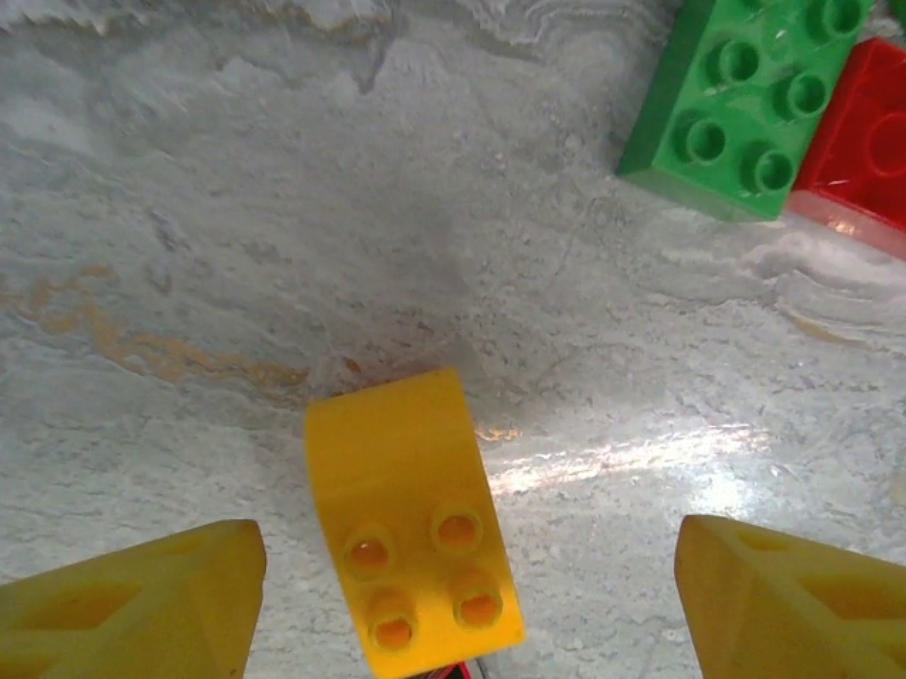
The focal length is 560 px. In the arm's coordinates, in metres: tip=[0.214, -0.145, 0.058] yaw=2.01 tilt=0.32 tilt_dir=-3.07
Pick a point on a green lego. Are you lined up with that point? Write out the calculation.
Green lego: at (750, 70)
Where the gripper would land: (464, 533)
Error right in the image ≈ 0.060 m
Error up in the image ≈ 0.086 m
Image right, in the arm's axes = (cos(yaw), sin(yaw)) = (cos(2.01), sin(2.01)) = (-0.425, 0.905)
Image up, in the arm's axes = (-sin(yaw), cos(yaw)) = (-0.905, -0.425)
Move = error right * image right + error up * image up = 0.060 * (-0.425, 0.905) + 0.086 * (-0.905, -0.425) = (-0.103, 0.018) m
Goal = tip + move = (0.214, -0.145) + (-0.103, 0.018) = (0.111, -0.127) m
Length of the move = sqrt((-0.103)^2 + 0.018^2) = 0.105 m
Lined up (within 0.02 m)? 0.105 >= 0.02, so no
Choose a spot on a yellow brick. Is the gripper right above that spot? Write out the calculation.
Yellow brick: at (401, 491)
Where the gripper would land: (464, 533)
Error right in the image ≈ -0.011 m
Error up in the image ≈ 0.007 m
Image right, in the arm's axes = (cos(yaw), sin(yaw)) = (cos(2.01), sin(2.01)) = (-0.425, 0.905)
Image up, in the arm's axes = (-sin(yaw), cos(yaw)) = (-0.905, -0.425)
Move = error right * image right + error up * image up = -0.011 * (-0.425, 0.905) + 0.007 * (-0.905, -0.425) = (-0.002, -0.013) m
Goal = tip + move = (0.214, -0.145) + (-0.002, -0.013) = (0.212, -0.158) m
Length of the move = sqrt((-0.002)^2 + (-0.013)^2) = 0.013 m
Lined up (within 0.02 m)? 0.013 < 0.02, so yes
